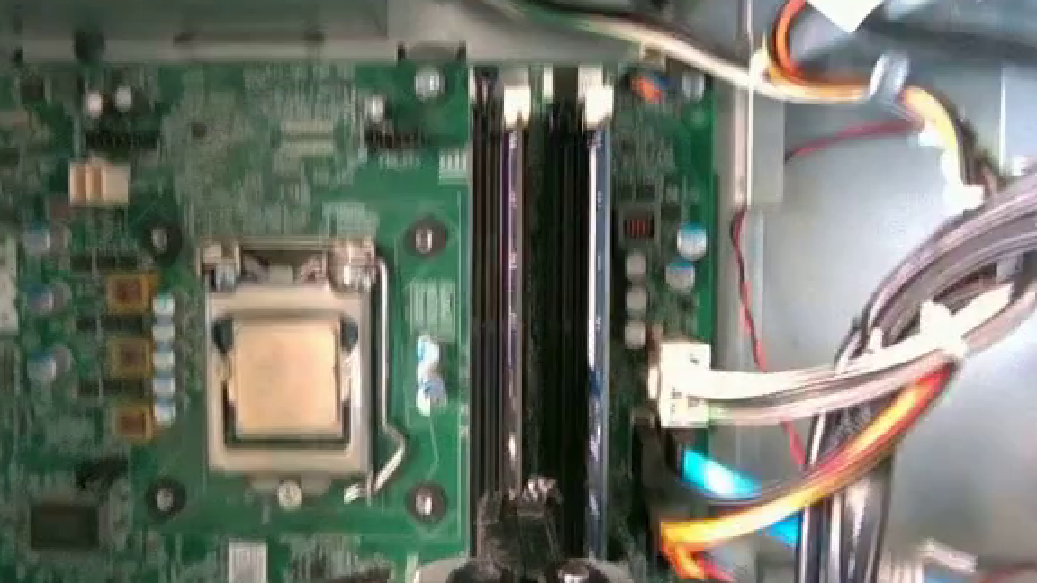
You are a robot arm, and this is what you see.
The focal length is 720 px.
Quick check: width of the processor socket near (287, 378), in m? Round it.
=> 0.05m wide.
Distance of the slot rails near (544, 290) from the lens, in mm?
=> Depth: 195mm.
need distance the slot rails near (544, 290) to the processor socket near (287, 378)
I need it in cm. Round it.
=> Roughly 8cm.
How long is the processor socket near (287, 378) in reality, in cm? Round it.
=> I'd say 7cm.
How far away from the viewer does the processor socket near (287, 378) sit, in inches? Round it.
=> Somewhere near 8in.
